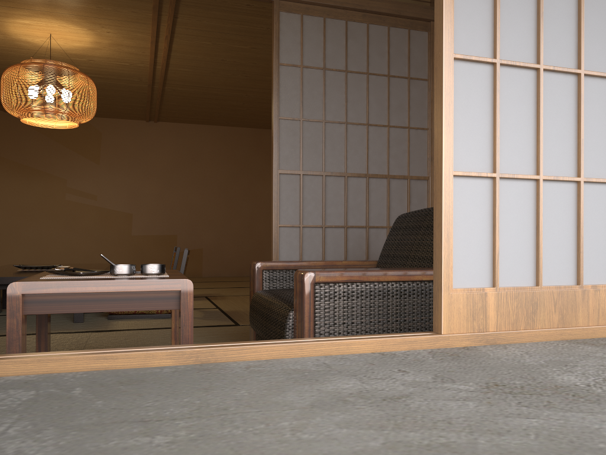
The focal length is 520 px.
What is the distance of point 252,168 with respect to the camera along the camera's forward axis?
8.85 metres

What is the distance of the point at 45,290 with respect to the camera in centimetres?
157

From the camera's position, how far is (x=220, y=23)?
179 inches

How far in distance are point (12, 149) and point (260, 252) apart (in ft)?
13.4

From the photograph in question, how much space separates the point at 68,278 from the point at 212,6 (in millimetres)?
3234

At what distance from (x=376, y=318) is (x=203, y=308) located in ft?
10.6

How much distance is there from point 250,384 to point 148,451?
0.31 metres

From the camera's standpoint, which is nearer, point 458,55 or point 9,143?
point 458,55

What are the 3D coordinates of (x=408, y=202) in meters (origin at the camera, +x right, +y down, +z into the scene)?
(0.62, -0.21, 3.10)

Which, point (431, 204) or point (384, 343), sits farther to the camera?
point (431, 204)

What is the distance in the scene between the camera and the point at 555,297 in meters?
1.36

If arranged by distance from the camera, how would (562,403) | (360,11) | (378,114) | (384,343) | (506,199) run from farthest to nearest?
(378,114) > (506,199) > (360,11) > (384,343) > (562,403)

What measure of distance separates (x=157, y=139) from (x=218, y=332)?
18.5 ft

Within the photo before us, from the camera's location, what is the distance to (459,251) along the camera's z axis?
331 centimetres

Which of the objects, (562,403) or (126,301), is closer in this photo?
(562,403)

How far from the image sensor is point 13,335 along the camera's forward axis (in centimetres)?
154

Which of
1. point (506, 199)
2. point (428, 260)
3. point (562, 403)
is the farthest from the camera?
point (506, 199)

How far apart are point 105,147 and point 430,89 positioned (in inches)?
249

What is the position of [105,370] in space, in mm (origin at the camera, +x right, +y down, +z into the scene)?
(-383, 256, 1016)

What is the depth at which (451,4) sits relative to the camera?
49.9 inches

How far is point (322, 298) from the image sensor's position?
170 cm

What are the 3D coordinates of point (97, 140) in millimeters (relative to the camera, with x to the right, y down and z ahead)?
(-3185, -1514, 8127)

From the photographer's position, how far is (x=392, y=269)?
1783mm
